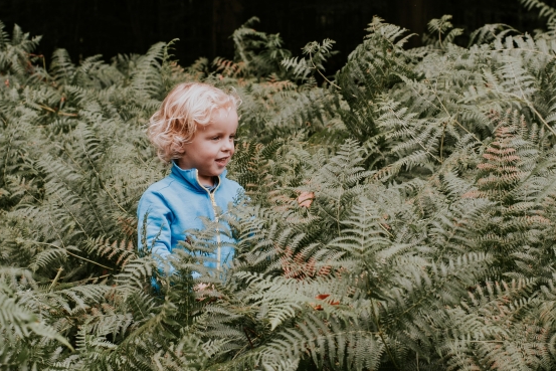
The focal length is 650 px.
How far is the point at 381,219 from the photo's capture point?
2647 millimetres

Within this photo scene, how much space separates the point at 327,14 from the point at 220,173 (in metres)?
10.4

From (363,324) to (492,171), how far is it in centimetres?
142

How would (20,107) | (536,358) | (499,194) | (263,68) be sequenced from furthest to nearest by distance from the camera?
(263,68), (20,107), (499,194), (536,358)

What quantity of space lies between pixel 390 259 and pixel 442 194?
92 cm

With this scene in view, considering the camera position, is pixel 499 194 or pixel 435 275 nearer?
pixel 435 275

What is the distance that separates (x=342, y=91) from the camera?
4.49 meters

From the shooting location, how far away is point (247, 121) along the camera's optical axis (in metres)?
4.66

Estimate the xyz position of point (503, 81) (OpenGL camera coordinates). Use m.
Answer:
(1.41, 0.65, -4.16)

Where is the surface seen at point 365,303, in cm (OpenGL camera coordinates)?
(29, -40, -228)

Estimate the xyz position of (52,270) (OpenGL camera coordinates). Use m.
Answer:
(-1.18, -0.45, -3.39)

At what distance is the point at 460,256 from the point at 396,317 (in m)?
0.39

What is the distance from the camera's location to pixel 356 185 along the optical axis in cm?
335

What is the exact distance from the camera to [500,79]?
14.3 feet

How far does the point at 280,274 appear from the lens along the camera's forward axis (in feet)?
9.13

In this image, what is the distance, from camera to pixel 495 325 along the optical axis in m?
2.33

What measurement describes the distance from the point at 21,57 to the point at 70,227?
3.89 m

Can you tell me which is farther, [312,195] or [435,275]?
[312,195]

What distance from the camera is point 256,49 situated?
8769 mm

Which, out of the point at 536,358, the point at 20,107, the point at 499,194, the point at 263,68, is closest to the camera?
the point at 536,358

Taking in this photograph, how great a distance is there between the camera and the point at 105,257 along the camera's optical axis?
3.42 meters

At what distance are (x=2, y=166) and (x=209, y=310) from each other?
2512 millimetres

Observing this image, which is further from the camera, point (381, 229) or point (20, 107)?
point (20, 107)
